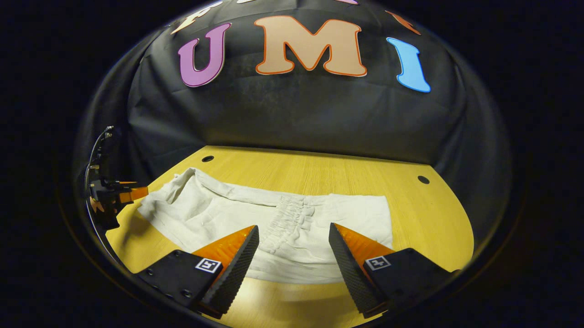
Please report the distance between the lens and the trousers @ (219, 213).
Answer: 283mm
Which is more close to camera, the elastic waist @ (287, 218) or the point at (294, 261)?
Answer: the point at (294, 261)
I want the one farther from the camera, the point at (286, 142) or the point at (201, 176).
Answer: the point at (286, 142)
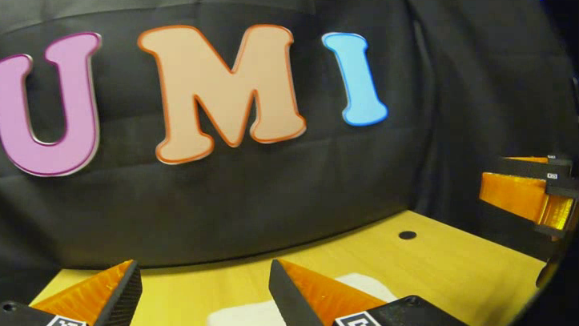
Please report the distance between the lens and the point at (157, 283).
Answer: 482mm
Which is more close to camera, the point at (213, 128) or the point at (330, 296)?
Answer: the point at (330, 296)
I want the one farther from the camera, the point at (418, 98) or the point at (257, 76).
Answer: the point at (418, 98)
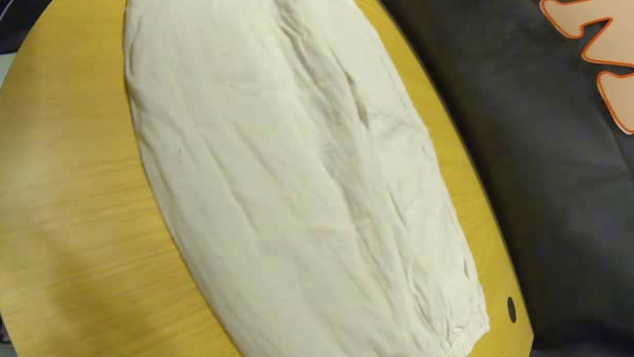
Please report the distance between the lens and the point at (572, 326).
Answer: 524mm
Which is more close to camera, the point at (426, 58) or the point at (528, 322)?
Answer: the point at (528, 322)
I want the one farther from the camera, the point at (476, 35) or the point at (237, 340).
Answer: the point at (476, 35)
